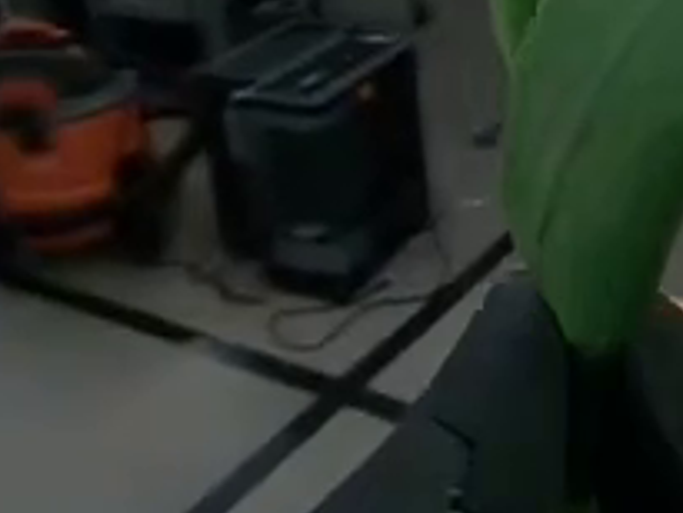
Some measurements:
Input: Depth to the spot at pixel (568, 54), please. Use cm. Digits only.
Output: 8.6
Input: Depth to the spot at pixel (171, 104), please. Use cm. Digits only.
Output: 331.2
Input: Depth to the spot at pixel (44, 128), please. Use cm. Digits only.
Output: 300.8
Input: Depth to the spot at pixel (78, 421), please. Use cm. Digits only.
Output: 256.6
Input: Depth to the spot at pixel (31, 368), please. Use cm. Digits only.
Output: 279.1
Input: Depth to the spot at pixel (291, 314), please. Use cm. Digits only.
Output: 284.3
